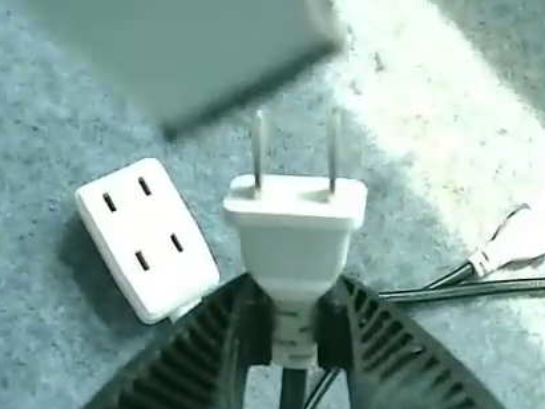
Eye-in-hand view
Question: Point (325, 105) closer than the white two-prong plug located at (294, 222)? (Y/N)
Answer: N

